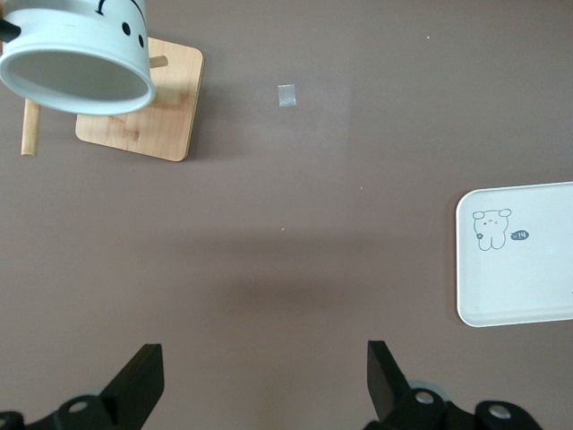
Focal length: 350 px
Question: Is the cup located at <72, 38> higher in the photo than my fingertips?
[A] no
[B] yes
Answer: B

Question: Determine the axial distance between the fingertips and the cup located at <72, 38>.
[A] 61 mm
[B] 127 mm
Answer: A

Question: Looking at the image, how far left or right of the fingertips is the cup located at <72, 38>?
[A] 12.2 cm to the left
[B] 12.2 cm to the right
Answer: A

